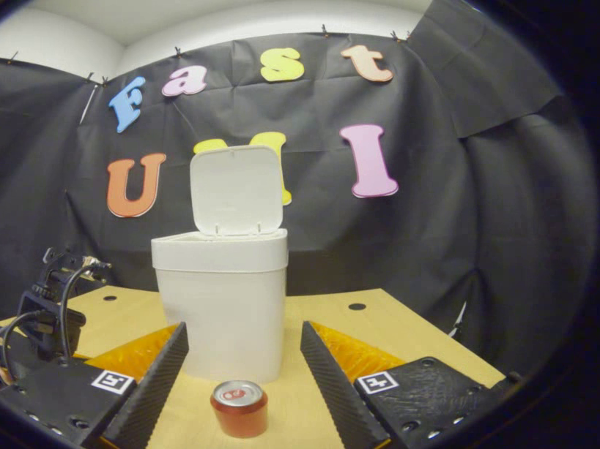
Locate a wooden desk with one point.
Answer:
(333, 319)

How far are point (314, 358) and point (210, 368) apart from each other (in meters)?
0.307

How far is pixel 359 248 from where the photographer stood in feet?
2.629

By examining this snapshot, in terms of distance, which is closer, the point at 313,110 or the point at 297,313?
the point at 297,313

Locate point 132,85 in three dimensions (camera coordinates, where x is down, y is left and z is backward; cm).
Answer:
(-86.9, 83.2, -78.9)

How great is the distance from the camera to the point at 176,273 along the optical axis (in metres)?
0.283

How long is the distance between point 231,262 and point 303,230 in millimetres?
524

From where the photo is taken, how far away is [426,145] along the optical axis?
77.1 cm

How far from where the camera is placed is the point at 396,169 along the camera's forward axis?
0.777 meters

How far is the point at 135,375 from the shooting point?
63mm

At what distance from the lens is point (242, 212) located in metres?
0.480

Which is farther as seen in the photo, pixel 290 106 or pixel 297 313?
pixel 290 106

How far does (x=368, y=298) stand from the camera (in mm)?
720

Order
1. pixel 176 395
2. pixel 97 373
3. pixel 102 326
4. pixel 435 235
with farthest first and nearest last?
pixel 435 235, pixel 102 326, pixel 176 395, pixel 97 373

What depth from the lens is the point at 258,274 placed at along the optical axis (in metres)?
0.290

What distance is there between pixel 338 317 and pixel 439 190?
25.01 inches

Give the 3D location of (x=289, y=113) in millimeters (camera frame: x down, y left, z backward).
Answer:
(-482, 19, -812)

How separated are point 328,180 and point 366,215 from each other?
0.619 feet
